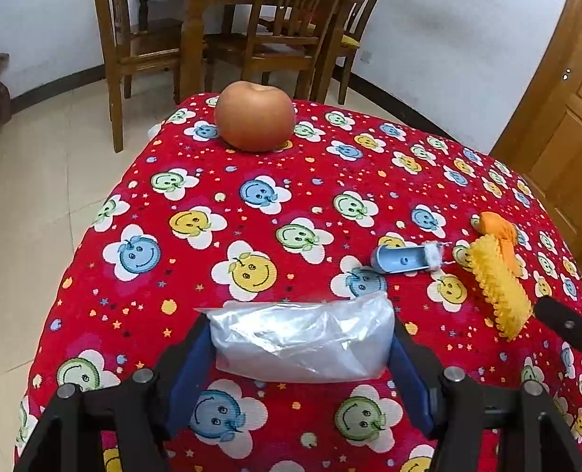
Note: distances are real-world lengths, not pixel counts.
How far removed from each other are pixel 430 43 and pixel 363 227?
1.85 metres

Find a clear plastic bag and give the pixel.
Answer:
[306,345]

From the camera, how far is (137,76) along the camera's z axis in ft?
5.50

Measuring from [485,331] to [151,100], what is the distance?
1.84 meters

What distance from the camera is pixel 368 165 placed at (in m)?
0.28

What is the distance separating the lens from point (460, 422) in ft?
0.16

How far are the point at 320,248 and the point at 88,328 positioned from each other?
0.511 ft

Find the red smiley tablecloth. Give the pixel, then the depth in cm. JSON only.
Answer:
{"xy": [306, 195], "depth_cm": 23.1}

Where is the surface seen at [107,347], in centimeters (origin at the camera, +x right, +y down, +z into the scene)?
(-9.8, 5.9, 12.3)

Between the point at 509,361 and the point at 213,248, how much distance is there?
0.23 meters

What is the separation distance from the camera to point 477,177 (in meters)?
0.33

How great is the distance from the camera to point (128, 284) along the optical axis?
0.15 meters

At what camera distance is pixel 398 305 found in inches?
6.99

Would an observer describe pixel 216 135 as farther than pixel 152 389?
Yes

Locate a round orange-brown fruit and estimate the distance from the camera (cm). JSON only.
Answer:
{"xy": [255, 116], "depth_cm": 23.1}

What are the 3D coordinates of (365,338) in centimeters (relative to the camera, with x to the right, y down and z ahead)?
(2.6, 3.6, 9.6)

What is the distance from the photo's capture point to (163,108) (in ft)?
4.62

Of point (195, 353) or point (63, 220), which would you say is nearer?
point (195, 353)

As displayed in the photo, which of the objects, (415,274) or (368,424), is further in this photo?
(415,274)

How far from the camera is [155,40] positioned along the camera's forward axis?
4.342ft

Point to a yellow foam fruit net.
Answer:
[498,291]
